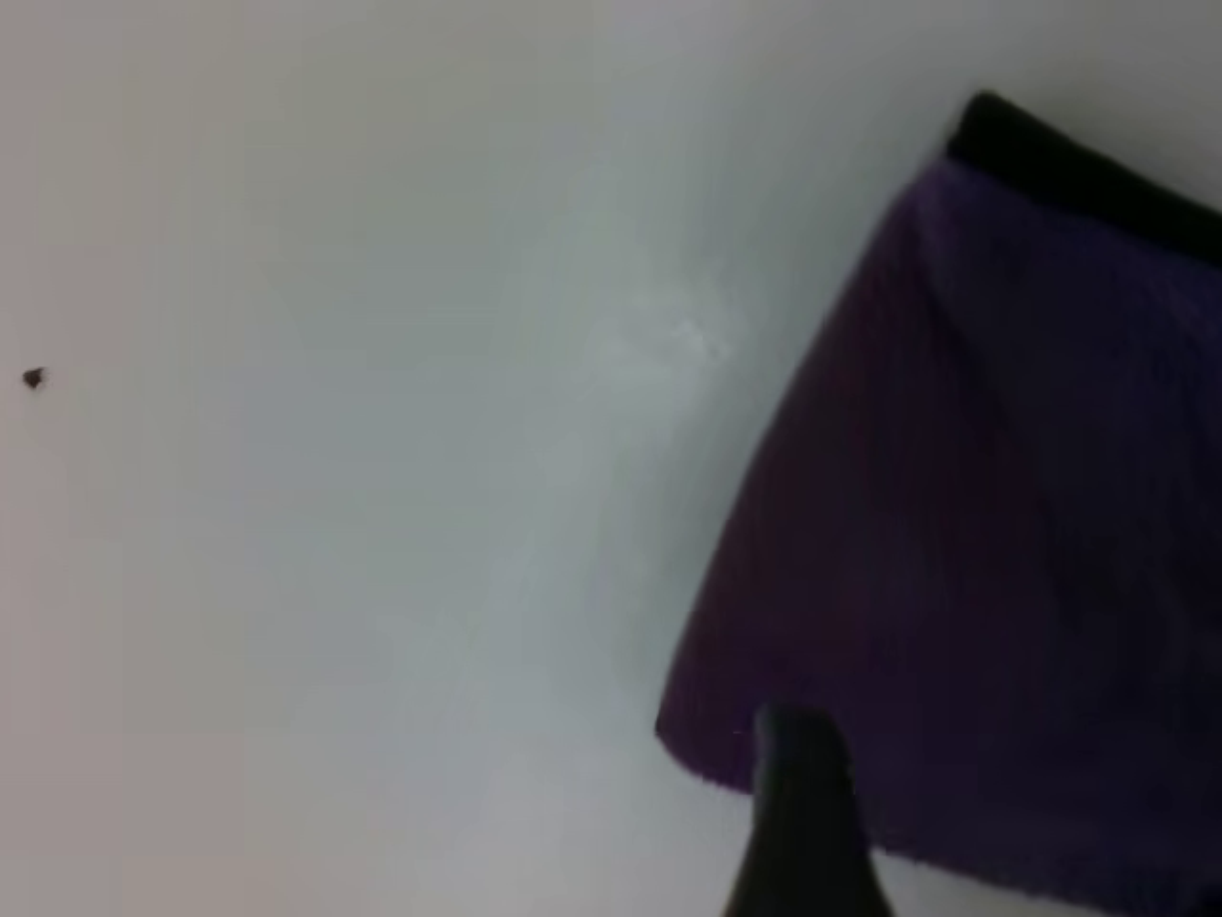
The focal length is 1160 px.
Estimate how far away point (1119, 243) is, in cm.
19.3
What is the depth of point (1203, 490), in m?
0.20
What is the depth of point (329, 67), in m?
0.22
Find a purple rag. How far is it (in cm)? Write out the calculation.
Position in the image: (974, 535)
Opposite edges: (913, 859), (1158, 239)
Size in the image = √((1158 − 913)² + (859 − 239)²) = 667 px
Actual size ≈ 11.5 cm
Distance from the camera = focal length × actual size / size in the image = 1160 × 11.5 / 667 = 20.0 cm
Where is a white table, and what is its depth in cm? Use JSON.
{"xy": [344, 574], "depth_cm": 22.8}
